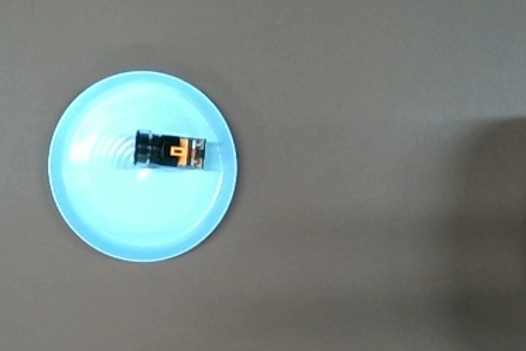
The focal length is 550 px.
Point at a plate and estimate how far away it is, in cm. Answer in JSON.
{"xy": [91, 201], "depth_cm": 55.4}
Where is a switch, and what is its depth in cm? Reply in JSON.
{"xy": [181, 154], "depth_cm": 51.5}
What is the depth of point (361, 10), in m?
0.536
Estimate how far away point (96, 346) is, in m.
0.579
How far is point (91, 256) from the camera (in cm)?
56.7
